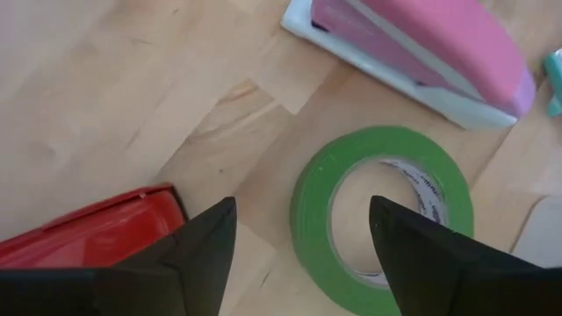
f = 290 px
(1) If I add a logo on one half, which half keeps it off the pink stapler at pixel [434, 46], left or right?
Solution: Left
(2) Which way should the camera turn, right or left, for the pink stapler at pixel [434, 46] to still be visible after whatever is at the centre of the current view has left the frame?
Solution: Right
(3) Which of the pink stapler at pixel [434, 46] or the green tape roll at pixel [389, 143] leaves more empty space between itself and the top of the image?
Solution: The green tape roll
